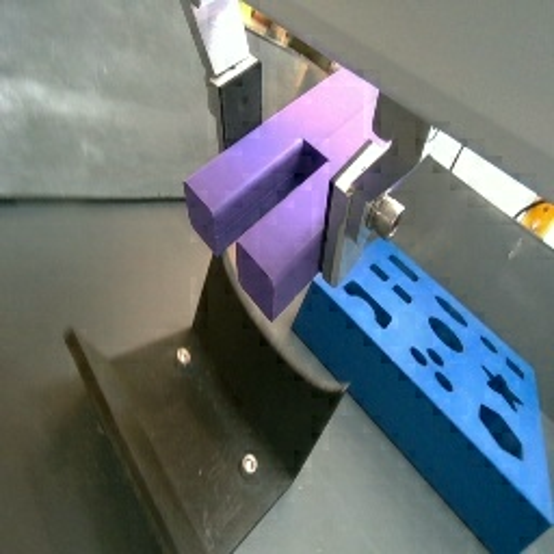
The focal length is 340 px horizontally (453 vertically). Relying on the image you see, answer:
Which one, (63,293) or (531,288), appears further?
(531,288)

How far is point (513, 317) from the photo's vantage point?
49.5cm

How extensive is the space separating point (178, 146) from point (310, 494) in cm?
32.6

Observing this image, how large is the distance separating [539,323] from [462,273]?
112mm

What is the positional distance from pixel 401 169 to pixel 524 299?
1.671ft

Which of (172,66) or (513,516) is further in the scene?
(172,66)

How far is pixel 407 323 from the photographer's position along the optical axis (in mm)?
349

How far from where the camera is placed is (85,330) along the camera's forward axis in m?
0.24

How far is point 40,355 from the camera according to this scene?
0.21 metres

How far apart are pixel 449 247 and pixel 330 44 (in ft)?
1.76

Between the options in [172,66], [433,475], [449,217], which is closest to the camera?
[433,475]

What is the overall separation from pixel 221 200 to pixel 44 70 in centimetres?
29.0

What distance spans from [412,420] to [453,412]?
0.03m

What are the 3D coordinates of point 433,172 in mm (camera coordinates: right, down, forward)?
(271, -131, 557)

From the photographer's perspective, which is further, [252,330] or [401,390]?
[401,390]

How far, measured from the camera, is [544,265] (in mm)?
479

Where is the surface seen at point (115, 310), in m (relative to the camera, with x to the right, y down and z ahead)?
(-0.121, 0.020, 0.262)

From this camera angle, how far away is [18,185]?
11.25 inches

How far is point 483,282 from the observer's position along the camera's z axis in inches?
20.30

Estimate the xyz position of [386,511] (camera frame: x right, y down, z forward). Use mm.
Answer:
(87, 132, 252)

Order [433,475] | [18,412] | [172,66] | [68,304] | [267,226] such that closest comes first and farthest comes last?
[267,226] → [18,412] → [68,304] → [433,475] → [172,66]

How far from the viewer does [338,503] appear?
239 millimetres

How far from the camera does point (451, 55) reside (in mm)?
63
